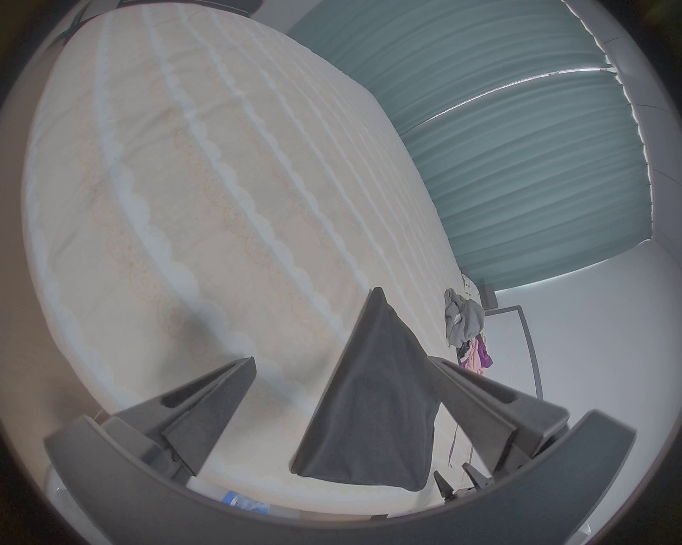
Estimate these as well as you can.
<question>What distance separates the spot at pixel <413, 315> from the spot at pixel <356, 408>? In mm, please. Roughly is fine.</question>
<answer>236</answer>
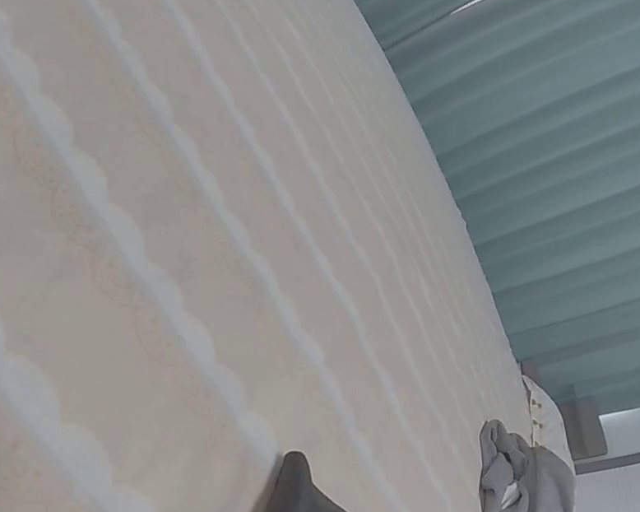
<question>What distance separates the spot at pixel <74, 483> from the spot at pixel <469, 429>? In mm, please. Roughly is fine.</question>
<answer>548</answer>
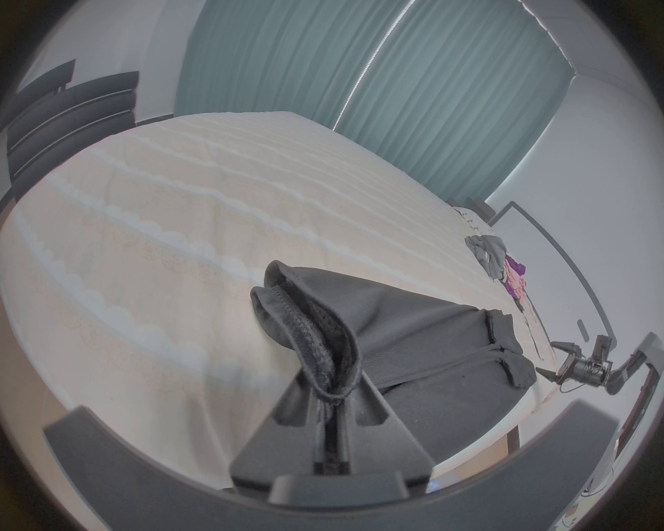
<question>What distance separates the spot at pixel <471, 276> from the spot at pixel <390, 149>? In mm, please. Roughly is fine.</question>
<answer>1402</answer>
